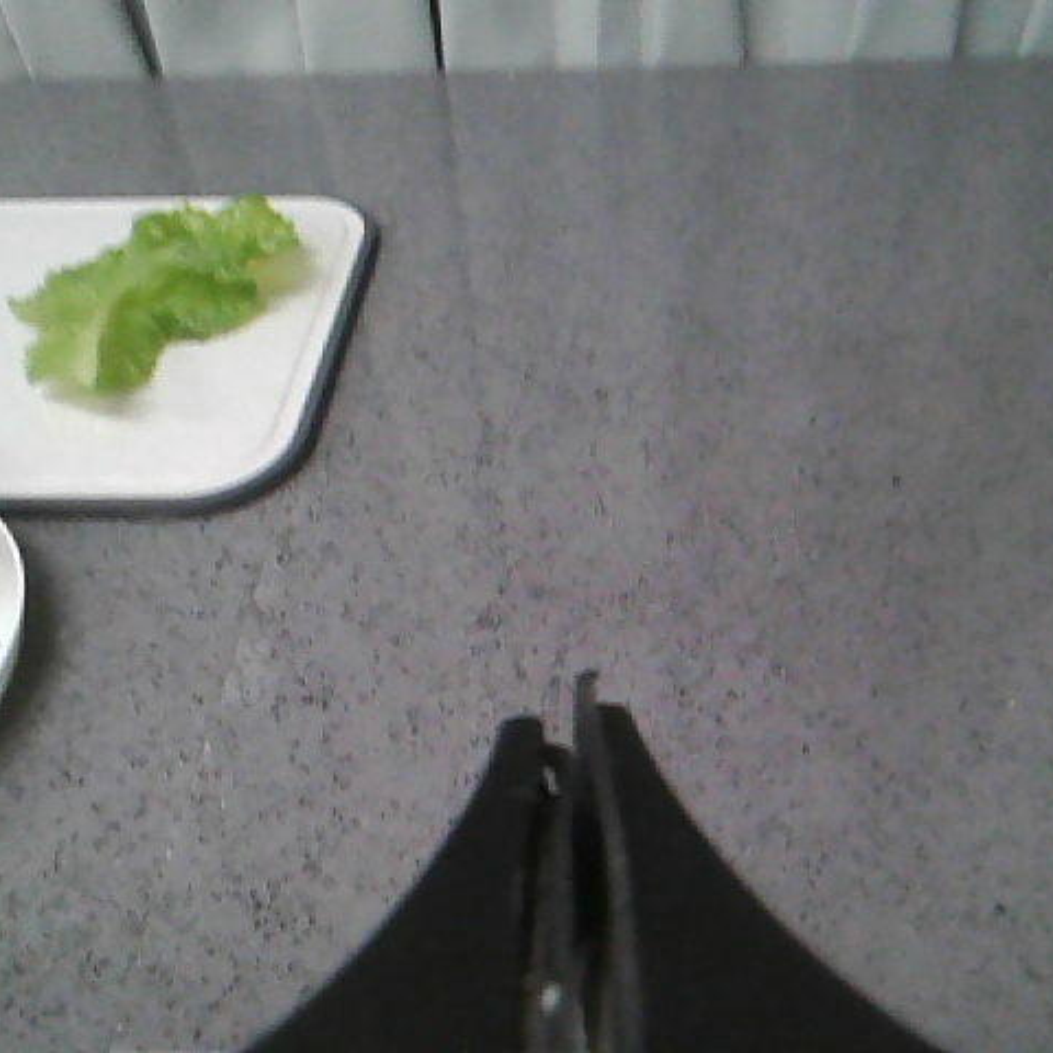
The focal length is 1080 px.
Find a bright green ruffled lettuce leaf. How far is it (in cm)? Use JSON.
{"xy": [183, 279], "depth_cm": 49.1}
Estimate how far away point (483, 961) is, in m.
0.070
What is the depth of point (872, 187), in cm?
58.1
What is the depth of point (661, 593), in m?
0.377
